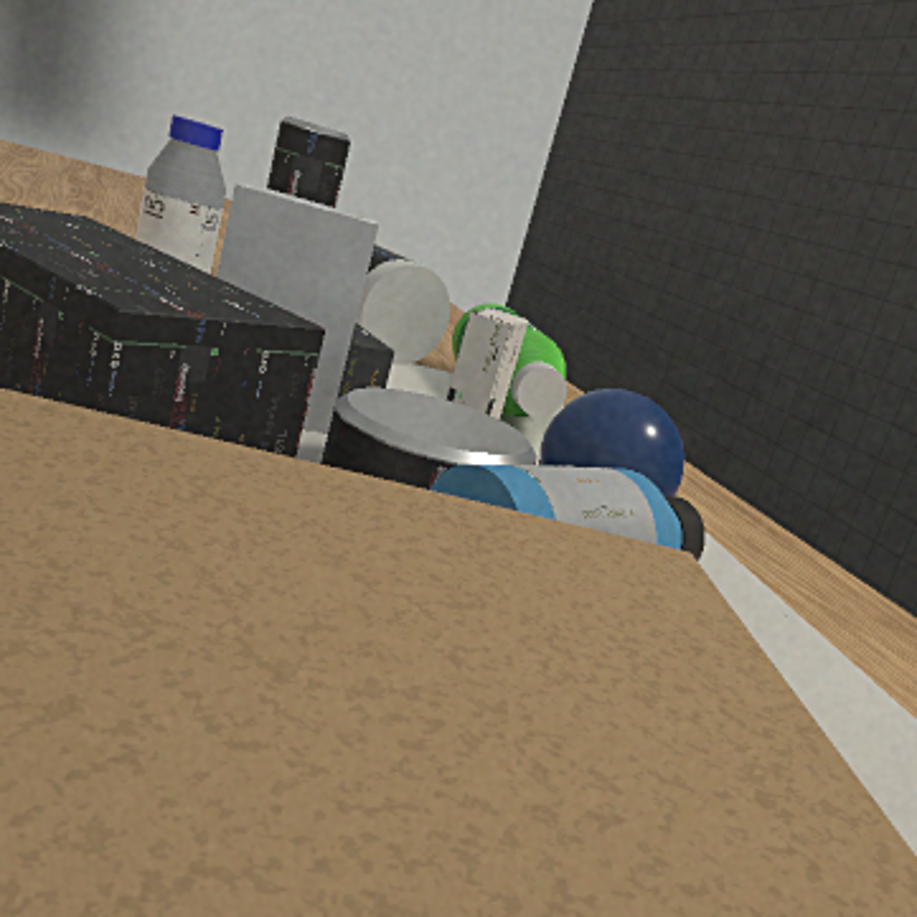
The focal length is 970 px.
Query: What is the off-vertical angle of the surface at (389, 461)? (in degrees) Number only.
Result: 0
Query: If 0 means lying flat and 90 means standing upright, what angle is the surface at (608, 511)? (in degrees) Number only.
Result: 42
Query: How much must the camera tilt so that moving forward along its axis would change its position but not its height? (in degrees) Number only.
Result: 16
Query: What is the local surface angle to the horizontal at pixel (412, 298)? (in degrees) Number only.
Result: 90
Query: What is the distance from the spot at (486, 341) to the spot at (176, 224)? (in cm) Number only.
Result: 22.5
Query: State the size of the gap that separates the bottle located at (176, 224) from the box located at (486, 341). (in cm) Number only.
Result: 19.6
